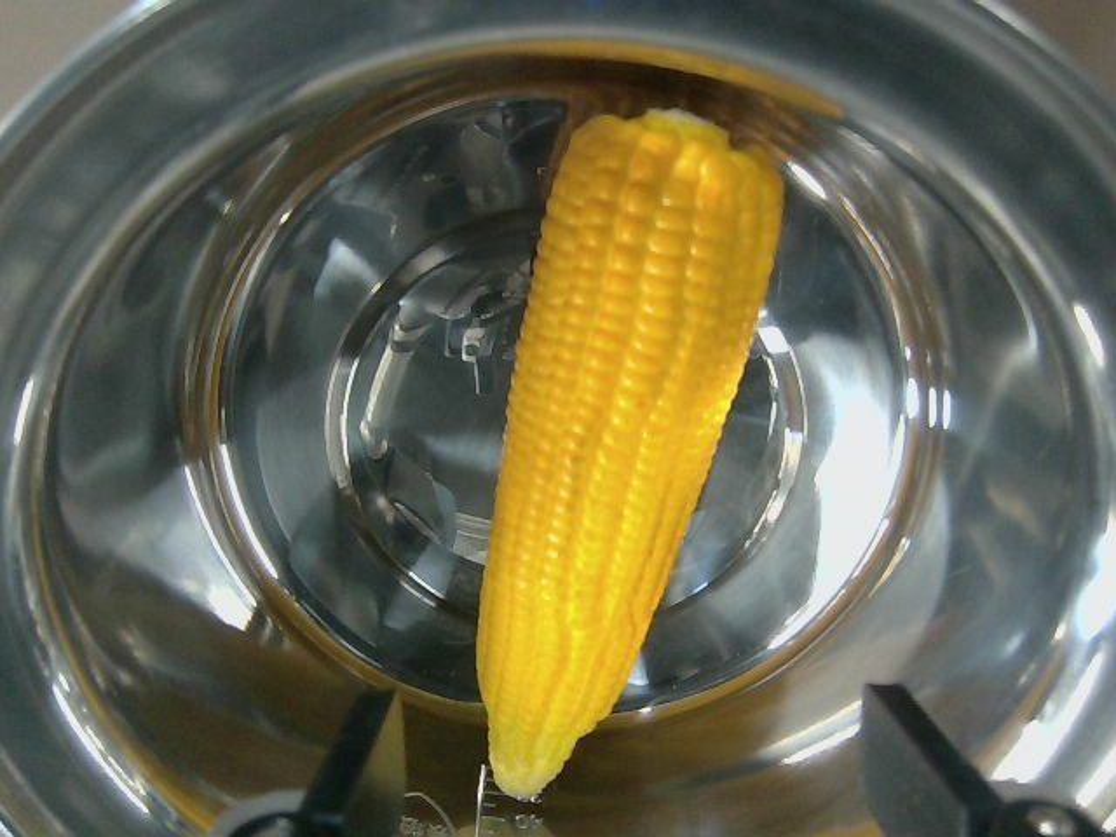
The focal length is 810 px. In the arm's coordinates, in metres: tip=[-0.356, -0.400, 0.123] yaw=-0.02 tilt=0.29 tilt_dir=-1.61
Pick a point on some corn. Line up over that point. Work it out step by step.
Corn: pixel (660, 225)
Spot straight below the gripper: (616, 622)
Gap right in the picture ≈ 0.006 m
Gap up in the picture ≈ 0.090 m
Picture right, in the arm's axes = (cos(yaw), sin(yaw)) = (cos(-0.02), sin(-0.02)) = (1.000, -0.020)
Picture up, in the arm's axes = (-sin(yaw), cos(yaw)) = (0.020, 1.000)
Move = gap right * picture right + gap up * picture up = 0.006 * (1.000, -0.020) + 0.090 * (0.020, 1.000) = (0.008, 0.090) m
Goal = tip + move = (-0.356, -0.400) + (0.008, 0.090) = (-0.348, -0.310) m
Length of the move = sqrt(0.008^2 + 0.090^2) = 0.090 m
Lined up before the move (within 0.02 m)? 0.090 >= 0.02, so no
